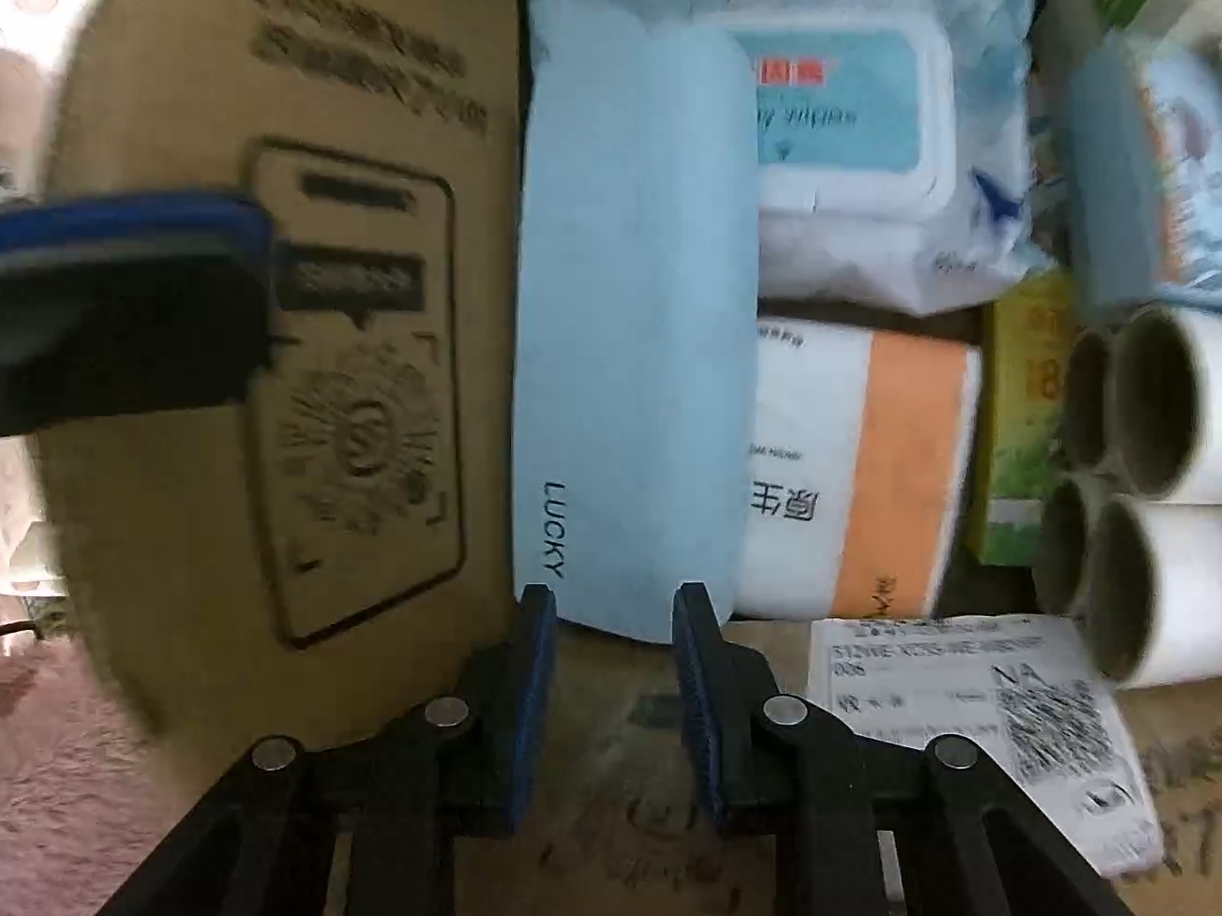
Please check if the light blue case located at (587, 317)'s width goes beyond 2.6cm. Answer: yes
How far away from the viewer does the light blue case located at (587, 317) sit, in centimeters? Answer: 13.8cm
